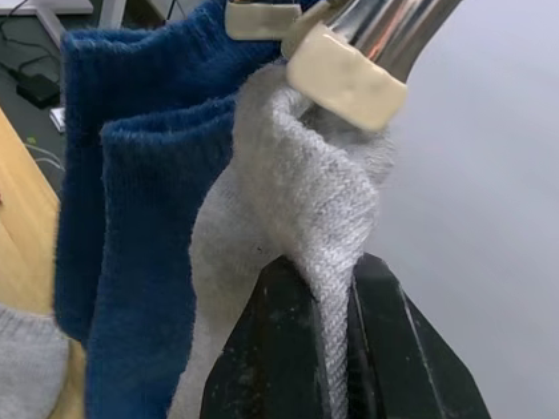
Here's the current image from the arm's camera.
1. Tell me which of pixel (x=411, y=49) and pixel (x=115, y=37) sits nearer to the lens.
pixel (x=411, y=49)
2. Based on this photo, what's the distance between pixel (x=115, y=37) and pixel (x=411, y=49)?
approximately 87 mm
3. Which is at less depth: pixel (x=49, y=399) or pixel (x=320, y=270)?
pixel (x=320, y=270)
4. Work out how far pixel (x=301, y=156) is from pixel (x=350, y=349).
approximately 28 mm
5. i need the depth for pixel (x=301, y=156)
approximately 78 mm
6. What distance separates pixel (x=350, y=349) from the camera?
approximately 70 mm
